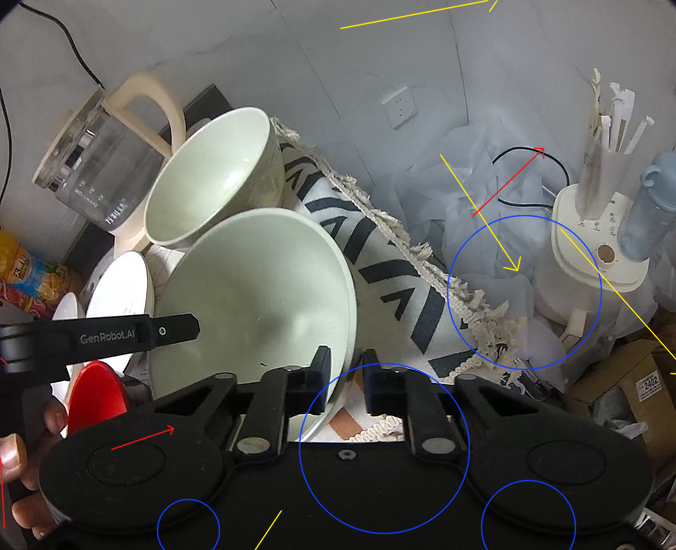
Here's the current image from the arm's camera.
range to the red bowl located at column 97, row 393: 22.2 centimetres
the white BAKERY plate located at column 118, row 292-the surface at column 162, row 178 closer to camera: the surface at column 162, row 178
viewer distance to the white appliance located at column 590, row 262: 37.8 centimetres
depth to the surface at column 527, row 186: 69.3 centimetres
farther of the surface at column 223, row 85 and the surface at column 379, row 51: the surface at column 379, row 51
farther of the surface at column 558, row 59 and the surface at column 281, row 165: the surface at column 558, row 59
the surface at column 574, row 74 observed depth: 38.7 centimetres
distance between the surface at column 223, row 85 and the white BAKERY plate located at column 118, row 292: 36.9 centimetres
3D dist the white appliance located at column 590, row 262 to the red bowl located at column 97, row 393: 65.4 centimetres
